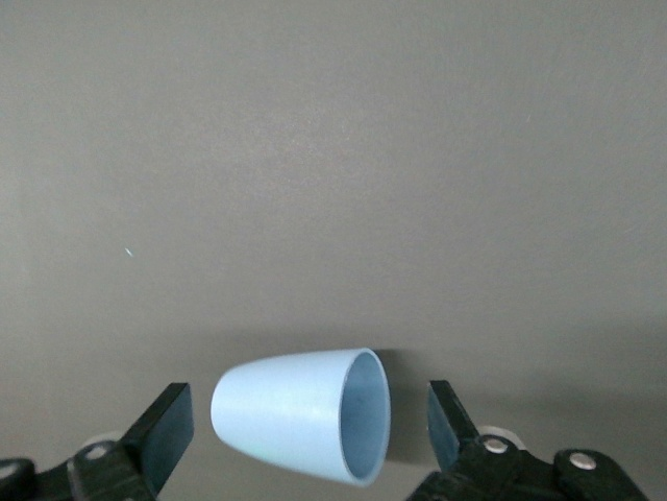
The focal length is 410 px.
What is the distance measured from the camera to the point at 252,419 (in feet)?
0.804

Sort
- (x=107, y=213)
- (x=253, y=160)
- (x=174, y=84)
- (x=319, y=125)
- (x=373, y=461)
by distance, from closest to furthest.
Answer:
(x=373, y=461)
(x=319, y=125)
(x=253, y=160)
(x=174, y=84)
(x=107, y=213)

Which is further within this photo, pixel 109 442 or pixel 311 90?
pixel 311 90

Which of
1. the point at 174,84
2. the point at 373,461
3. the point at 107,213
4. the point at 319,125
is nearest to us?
the point at 373,461

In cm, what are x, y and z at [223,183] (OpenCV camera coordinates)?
(-8.9, -5.7, 31.9)

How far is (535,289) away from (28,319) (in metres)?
0.479

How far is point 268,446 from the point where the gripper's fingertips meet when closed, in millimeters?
96

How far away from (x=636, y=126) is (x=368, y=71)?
0.526 ft

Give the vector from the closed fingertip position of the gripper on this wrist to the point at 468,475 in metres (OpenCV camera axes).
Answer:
(0.041, -0.012, -0.072)

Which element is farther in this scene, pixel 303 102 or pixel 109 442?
pixel 303 102

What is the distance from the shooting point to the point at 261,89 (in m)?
0.300

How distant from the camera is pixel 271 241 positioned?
0.307 m

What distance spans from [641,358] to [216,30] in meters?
0.362

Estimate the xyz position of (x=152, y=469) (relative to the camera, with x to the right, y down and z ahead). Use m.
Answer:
(-0.055, 0.064, 0.119)

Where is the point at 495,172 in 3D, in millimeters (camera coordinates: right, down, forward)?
(97, -50, 246)

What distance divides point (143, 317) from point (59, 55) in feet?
0.843

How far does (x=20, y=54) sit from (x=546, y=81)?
1.542 feet

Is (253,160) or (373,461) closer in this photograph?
(373,461)

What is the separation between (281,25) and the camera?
290mm

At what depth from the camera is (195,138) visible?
325 mm

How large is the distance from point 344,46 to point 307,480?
320mm

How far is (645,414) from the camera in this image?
0.743ft

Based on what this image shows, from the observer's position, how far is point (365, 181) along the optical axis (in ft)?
0.908

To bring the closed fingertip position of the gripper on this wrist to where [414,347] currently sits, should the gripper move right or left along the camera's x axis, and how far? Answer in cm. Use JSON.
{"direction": "right", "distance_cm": 6.3}

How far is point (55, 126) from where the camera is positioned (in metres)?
0.383

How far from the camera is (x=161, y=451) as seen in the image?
12.5cm

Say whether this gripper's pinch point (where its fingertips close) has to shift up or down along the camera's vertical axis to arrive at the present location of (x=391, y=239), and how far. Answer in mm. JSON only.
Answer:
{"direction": "up", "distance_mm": 73}
